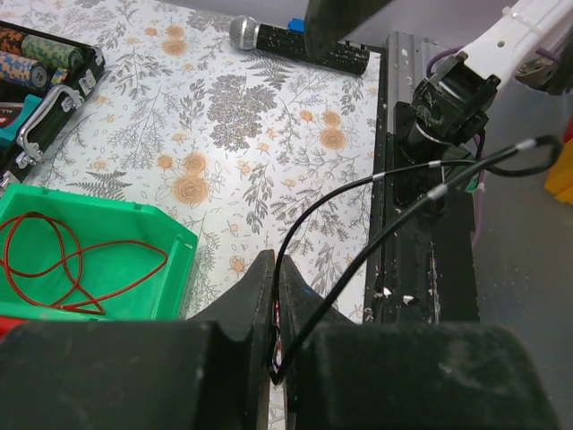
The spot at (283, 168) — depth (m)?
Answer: 0.482 meters
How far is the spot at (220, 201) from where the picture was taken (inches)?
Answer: 17.5 inches
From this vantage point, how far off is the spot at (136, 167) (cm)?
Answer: 45.2 centimeters
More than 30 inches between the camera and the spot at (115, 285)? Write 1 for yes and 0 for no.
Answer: 0
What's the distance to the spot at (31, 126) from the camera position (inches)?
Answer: 15.6 inches
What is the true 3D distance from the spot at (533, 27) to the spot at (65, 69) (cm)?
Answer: 56.3 centimeters
